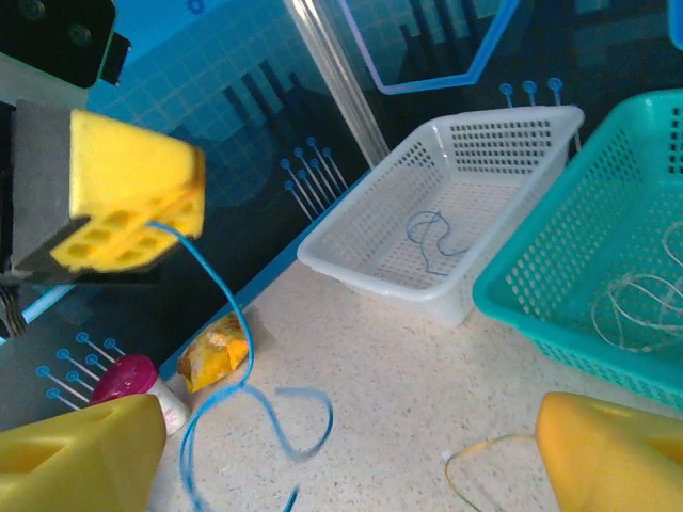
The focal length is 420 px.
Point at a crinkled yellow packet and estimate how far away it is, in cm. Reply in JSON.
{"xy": [213, 357], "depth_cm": 60.6}
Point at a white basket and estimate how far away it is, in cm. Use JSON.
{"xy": [448, 229], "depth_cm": 62.1}
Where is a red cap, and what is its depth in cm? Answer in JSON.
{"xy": [133, 379], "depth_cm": 53.6}
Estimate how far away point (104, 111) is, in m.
0.62
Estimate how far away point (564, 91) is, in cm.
54.8
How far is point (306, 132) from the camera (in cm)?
82.8
